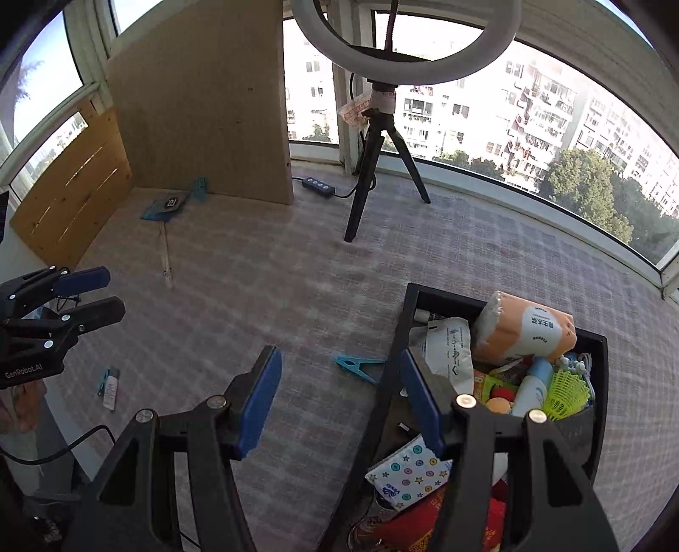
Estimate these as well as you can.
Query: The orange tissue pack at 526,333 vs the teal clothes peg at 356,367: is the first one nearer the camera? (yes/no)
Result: yes
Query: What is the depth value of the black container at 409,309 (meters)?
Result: Looks like 0.271 m.
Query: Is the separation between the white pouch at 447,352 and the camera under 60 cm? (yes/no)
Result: yes
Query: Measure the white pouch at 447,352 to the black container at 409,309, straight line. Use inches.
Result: They're about 2.4 in apart.
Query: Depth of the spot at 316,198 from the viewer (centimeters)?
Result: It's roughly 43.9 cm from the lens.
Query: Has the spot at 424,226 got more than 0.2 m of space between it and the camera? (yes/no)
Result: yes
